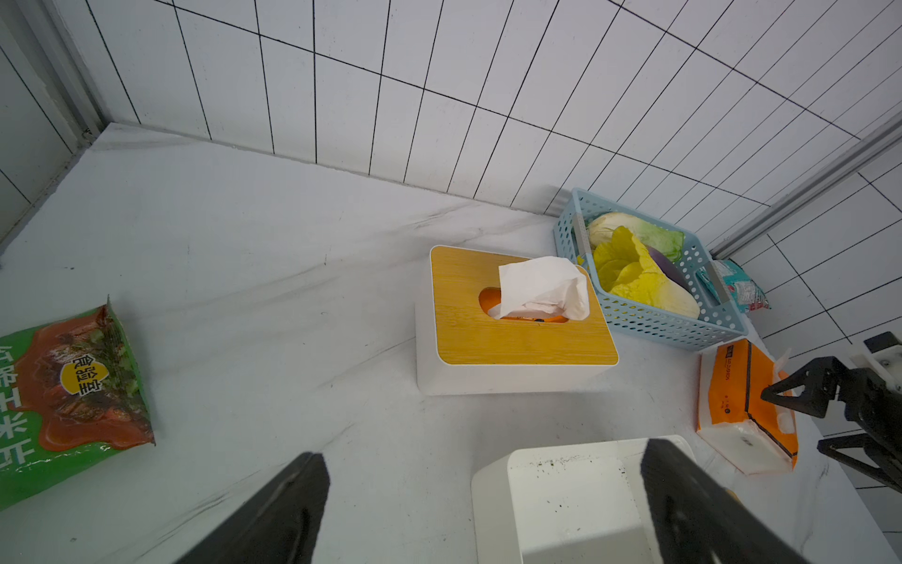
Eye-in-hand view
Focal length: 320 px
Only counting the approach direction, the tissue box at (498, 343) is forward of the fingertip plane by 18.5 centimeters.
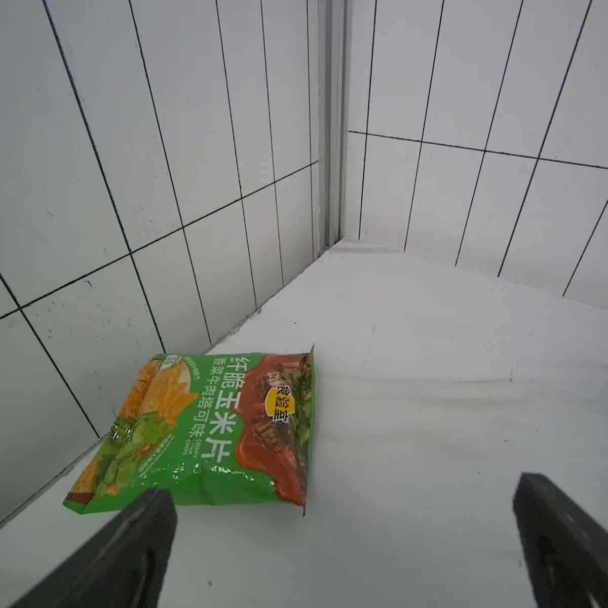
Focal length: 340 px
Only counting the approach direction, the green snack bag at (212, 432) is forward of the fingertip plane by 9.7 centimeters.
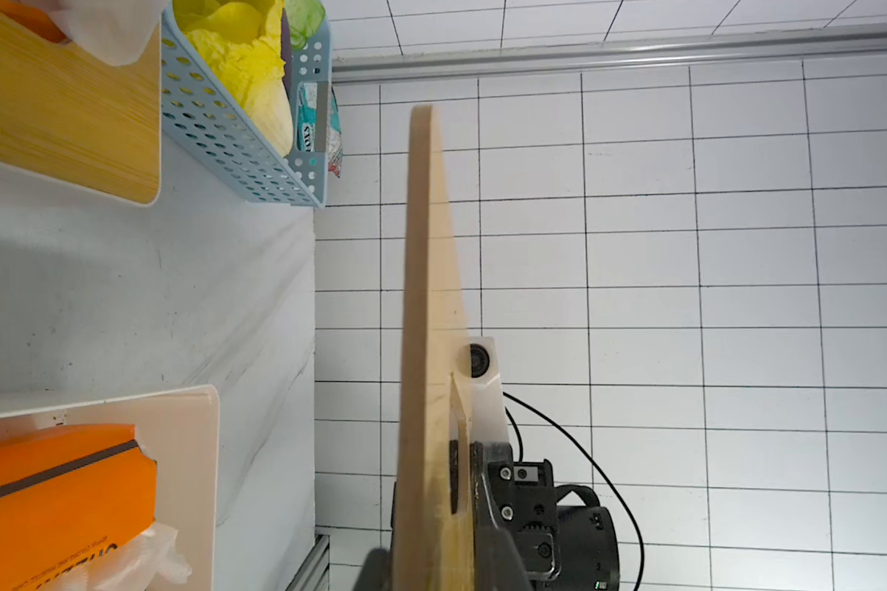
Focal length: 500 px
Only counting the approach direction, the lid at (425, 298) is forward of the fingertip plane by 1.9 centimeters.
